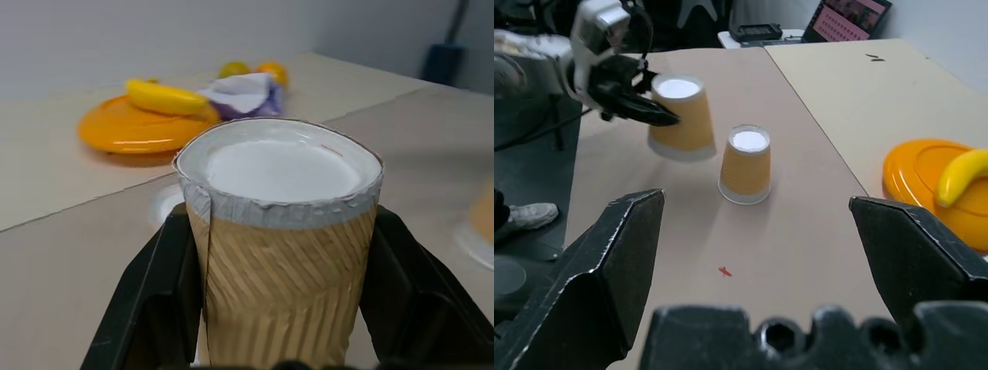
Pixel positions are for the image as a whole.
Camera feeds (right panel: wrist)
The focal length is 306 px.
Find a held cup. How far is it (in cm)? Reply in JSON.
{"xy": [681, 112], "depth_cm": 34.3}
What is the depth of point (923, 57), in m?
0.741
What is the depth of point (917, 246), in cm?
7.0
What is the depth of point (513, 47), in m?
0.318
